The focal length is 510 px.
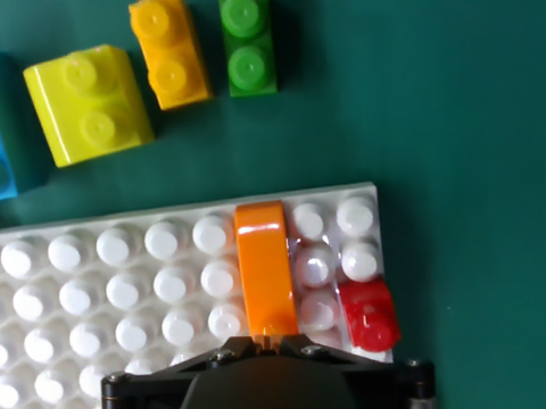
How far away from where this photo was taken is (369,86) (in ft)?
1.165

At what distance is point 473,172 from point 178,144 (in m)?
0.211

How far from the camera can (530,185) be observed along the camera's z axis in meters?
0.368

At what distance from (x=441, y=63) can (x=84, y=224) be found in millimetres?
267

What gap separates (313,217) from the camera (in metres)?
0.333

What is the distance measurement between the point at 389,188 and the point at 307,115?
0.079m

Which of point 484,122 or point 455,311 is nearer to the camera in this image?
point 484,122

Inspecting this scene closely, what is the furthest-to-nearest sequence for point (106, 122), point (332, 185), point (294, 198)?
point (332, 185)
point (294, 198)
point (106, 122)

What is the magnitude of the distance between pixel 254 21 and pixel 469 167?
18.1 cm

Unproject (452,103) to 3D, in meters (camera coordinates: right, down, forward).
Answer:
(0.124, -0.069, 0.357)

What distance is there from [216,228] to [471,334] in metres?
0.213

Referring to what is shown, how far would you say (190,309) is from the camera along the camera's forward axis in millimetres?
354

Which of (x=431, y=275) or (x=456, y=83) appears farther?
(x=431, y=275)

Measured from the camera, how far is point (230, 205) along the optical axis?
0.349 m

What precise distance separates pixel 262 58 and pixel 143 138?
0.092 m

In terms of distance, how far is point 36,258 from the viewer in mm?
344

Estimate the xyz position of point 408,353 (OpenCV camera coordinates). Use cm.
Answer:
(10.5, 11.5, 39.4)

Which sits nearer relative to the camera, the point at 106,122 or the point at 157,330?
the point at 106,122

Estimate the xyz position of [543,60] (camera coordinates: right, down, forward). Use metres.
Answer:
(0.183, -0.097, 0.351)

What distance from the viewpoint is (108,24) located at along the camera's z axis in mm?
349

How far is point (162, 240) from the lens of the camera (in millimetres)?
336

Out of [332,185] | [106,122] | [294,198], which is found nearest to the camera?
[106,122]

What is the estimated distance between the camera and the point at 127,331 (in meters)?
0.349
